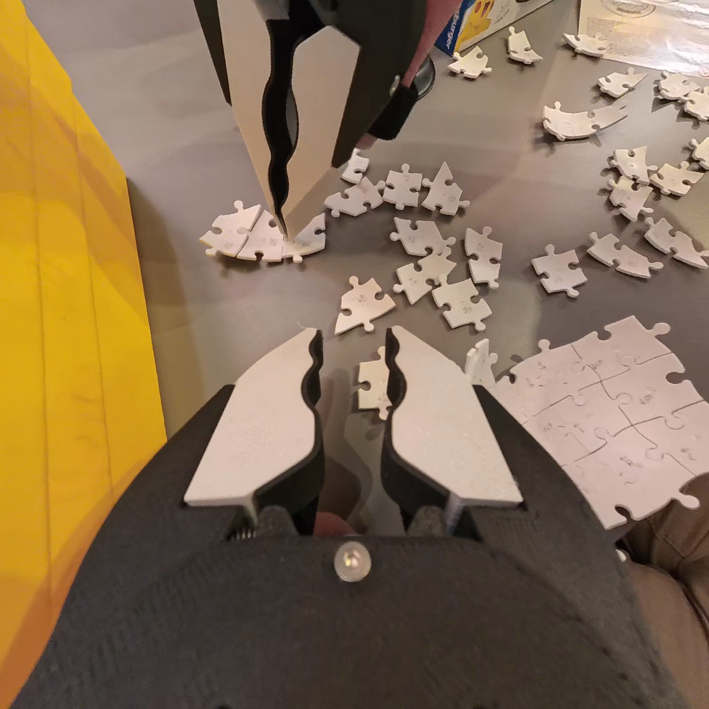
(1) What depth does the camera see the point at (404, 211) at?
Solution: Around 20.4 centimetres.
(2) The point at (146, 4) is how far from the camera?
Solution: Around 26.4 centimetres.
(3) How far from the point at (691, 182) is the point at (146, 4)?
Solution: Around 47.2 centimetres.
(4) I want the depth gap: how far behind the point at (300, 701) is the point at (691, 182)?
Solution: Around 18.1 centimetres.
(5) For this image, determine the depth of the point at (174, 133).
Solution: Around 21.7 centimetres.
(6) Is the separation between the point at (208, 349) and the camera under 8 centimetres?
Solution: No.
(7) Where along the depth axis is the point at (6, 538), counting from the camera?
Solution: Around 6.1 centimetres.
